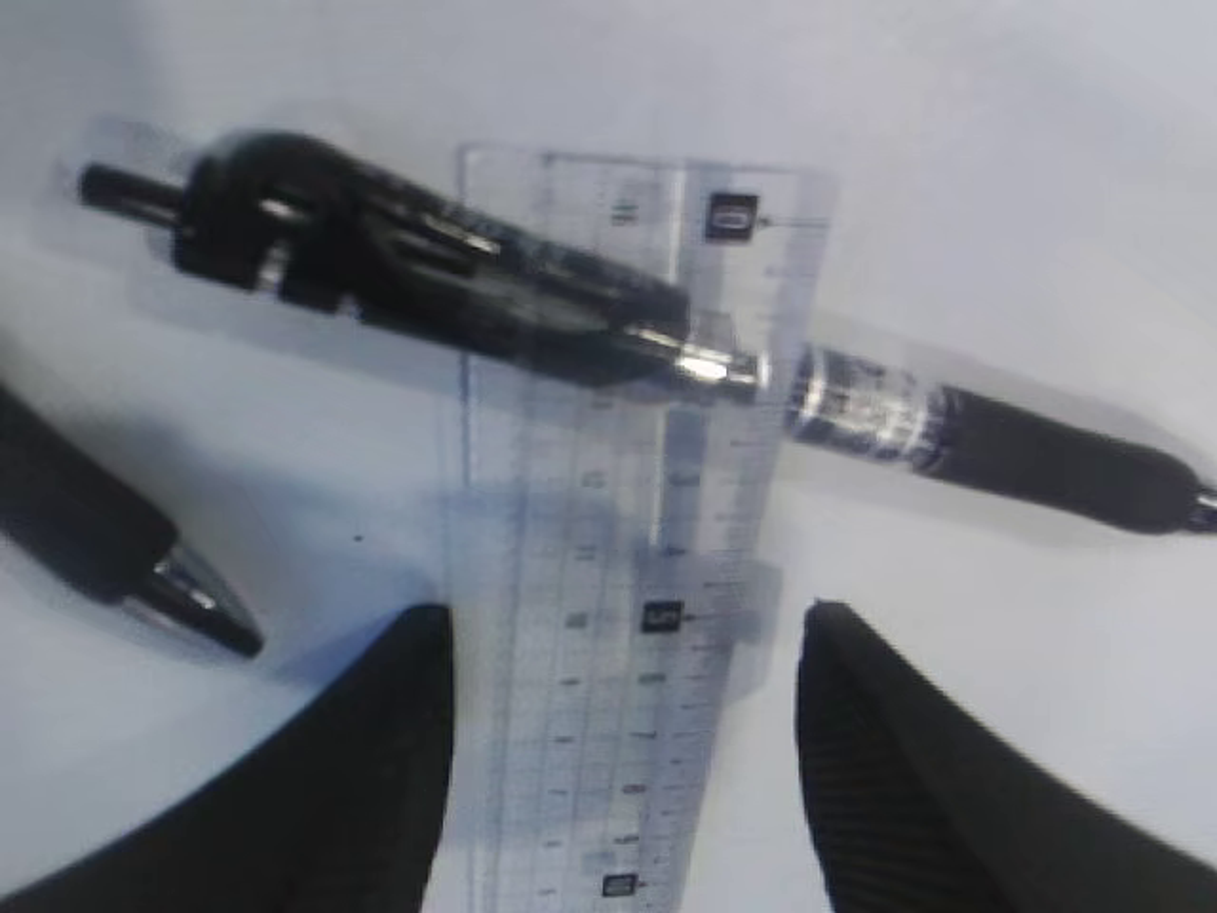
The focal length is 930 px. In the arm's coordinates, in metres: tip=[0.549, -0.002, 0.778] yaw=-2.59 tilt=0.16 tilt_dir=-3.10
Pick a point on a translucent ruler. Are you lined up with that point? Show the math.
Translucent ruler: at (630, 571)
Going straight down, the gripper lands at: (624, 662)
Offset right in the image: about 0.001 m
Offset up in the image: about 0.013 m
Image right, in the arm's axes = (cos(yaw), sin(yaw)) = (cos(-2.59), sin(-2.59)) = (-0.852, -0.524)
Image up, in the arm's axes = (-sin(yaw), cos(yaw)) = (0.524, -0.852)
Move = offset right * image right + offset up * image up = 0.001 * (-0.852, -0.524) + 0.013 * (0.524, -0.852) = (0.006, -0.012) m
Target = tip + move = (0.549, -0.002) + (0.006, -0.012) = (0.555, -0.014) m
Distance to move = sqrt(0.006^2 + (-0.012)^2) = 0.013 m
Lined up (within 0.02 m)? 0.013 < 0.02, so yes
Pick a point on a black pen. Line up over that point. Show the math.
Black pen: at (476, 267)
Going straight down, the gripper lands at: (624, 662)
Offset right in the image: about -0.016 m
Offset up in the image: about 0.054 m
Image right, in the arm's axes = (cos(yaw), sin(yaw)) = (cos(-2.59), sin(-2.59)) = (-0.852, -0.524)
Image up, in the arm's axes = (-sin(yaw), cos(yaw)) = (0.524, -0.852)
Move = offset right * image right + offset up * image up = -0.016 * (-0.852, -0.524) + 0.054 * (0.524, -0.852) = (0.042, -0.038) m
Target = tip + move = (0.549, -0.002) + (0.042, -0.038) = (0.591, -0.040) m
Distance to move = sqrt(0.042^2 + (-0.038)^2) = 0.057 m
Lined up before the move (within 0.02 m)? 0.057 >= 0.02, so no
